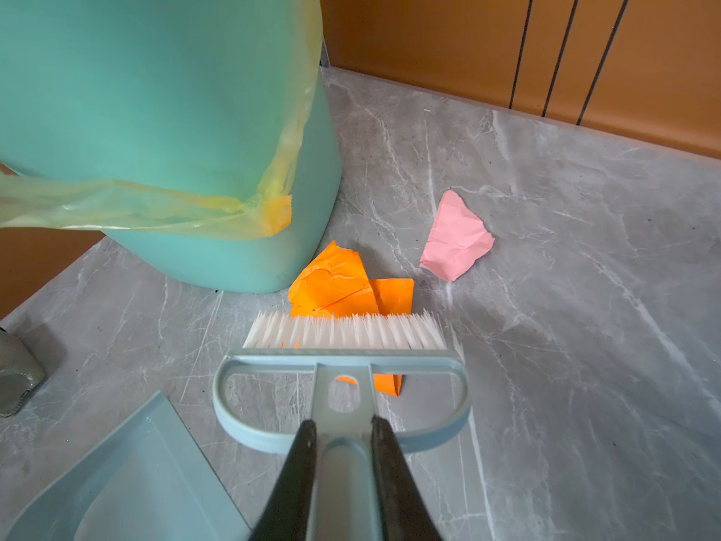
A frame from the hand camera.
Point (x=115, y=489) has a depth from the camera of 9 inches.
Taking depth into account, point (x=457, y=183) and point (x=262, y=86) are 8 inches apart.
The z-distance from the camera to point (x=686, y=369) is 7 inches.
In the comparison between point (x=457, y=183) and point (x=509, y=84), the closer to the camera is point (x=457, y=183).
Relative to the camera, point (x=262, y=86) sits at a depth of 5 inches.
